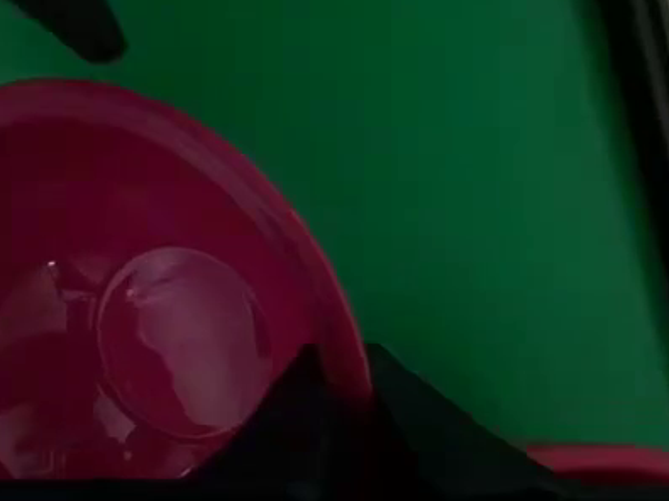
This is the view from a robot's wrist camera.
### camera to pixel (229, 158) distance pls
Looks like 95 mm.

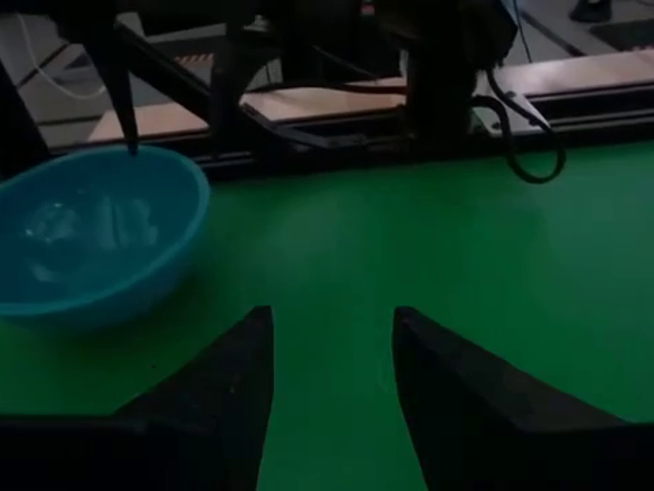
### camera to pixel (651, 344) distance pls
Looks like 242 mm.

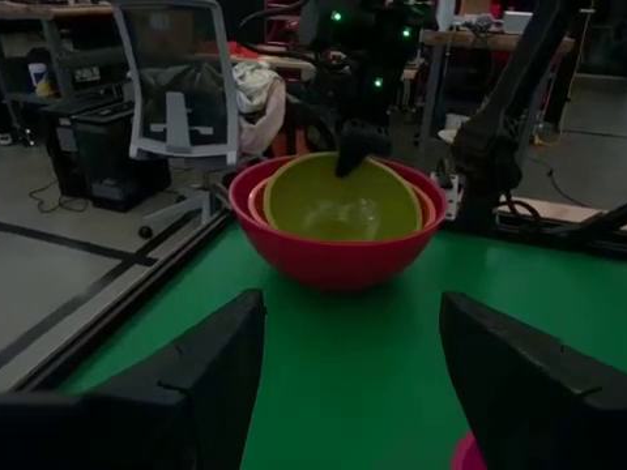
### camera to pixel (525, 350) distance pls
Looks like 71 mm.

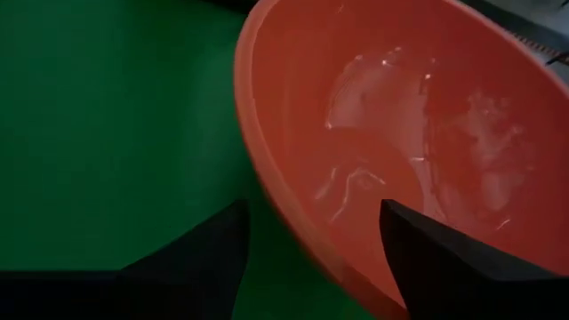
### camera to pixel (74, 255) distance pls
Looks like 145 mm.

